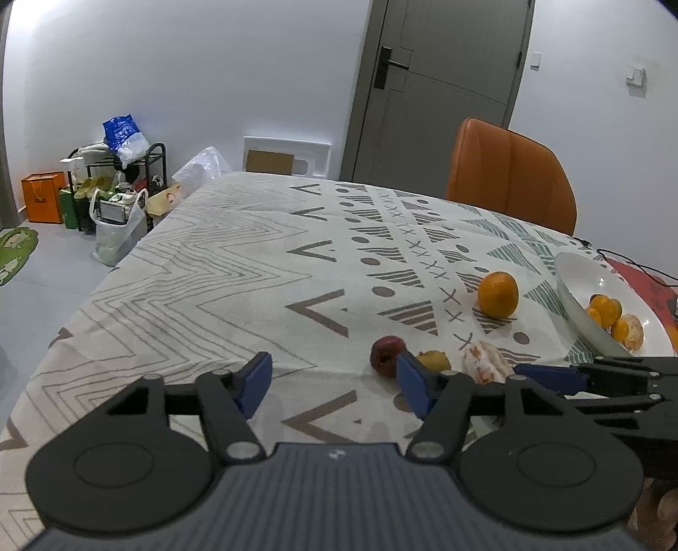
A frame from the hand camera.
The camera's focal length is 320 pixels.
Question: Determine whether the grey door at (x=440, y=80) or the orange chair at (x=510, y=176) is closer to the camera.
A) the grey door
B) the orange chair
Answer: B

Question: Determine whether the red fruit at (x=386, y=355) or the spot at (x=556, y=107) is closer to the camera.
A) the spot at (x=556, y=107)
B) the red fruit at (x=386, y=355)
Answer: B

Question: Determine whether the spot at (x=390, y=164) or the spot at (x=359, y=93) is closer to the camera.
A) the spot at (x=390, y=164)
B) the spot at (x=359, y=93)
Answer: B

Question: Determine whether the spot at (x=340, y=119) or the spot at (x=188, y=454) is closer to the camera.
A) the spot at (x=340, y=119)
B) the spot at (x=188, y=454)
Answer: B

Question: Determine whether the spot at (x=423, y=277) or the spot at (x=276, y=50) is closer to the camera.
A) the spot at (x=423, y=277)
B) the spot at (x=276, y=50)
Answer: A

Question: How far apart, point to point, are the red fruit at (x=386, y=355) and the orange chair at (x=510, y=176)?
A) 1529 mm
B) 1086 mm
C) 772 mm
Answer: C

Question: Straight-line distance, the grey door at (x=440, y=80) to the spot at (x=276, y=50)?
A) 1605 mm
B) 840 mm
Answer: B

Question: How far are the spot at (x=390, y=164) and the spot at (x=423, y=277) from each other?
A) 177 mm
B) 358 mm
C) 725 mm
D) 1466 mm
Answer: D

